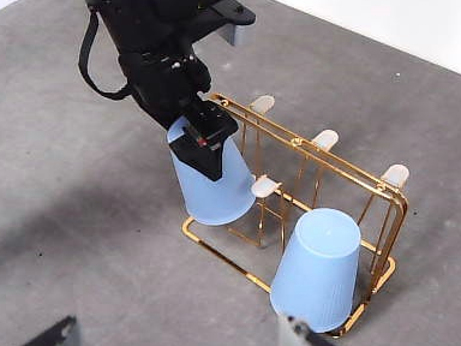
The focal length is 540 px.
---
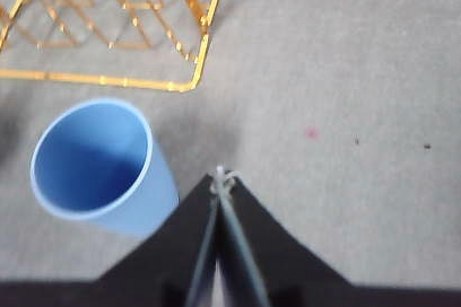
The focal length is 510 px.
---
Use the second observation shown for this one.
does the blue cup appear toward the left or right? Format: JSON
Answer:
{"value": "left"}
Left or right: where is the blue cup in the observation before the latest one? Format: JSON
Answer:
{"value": "right"}
